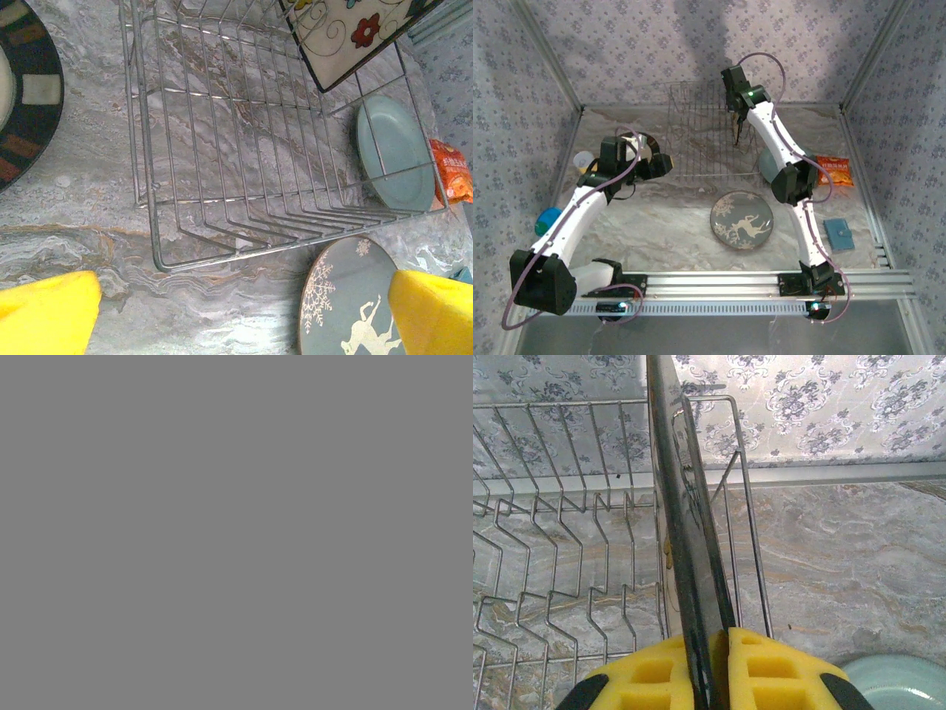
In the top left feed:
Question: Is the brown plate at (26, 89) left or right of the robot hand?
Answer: left

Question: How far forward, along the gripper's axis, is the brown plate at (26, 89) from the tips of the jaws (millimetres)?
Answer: approx. 160 millimetres

